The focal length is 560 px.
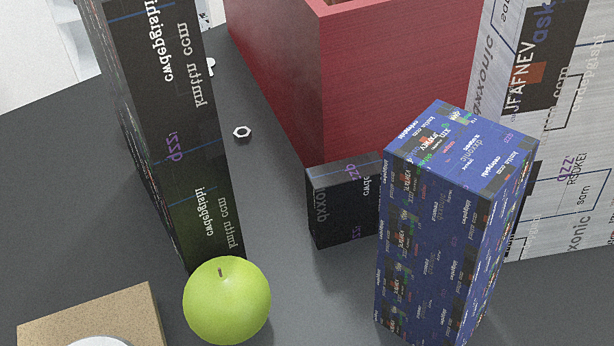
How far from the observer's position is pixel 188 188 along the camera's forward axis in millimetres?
443

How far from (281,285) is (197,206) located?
123 mm

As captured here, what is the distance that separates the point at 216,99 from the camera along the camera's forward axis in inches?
29.27

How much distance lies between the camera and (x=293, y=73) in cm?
56.8

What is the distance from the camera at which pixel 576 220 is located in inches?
19.89

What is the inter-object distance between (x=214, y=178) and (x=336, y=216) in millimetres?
133

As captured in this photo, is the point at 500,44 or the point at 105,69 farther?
the point at 105,69

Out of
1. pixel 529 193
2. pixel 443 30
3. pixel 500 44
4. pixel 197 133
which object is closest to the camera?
pixel 500 44

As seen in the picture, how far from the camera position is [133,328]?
0.471 meters

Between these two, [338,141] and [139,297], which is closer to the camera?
[139,297]

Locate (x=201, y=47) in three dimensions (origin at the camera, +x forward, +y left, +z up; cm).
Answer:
(37.3, 7.0, 8.3)

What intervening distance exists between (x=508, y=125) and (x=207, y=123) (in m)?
0.220

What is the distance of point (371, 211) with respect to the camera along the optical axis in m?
0.539

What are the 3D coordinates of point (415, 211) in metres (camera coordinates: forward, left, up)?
(0.372, -0.072, -0.025)

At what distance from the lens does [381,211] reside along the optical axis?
397 mm

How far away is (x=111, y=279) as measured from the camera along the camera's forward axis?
1.784 feet

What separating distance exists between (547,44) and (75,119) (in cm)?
58.3
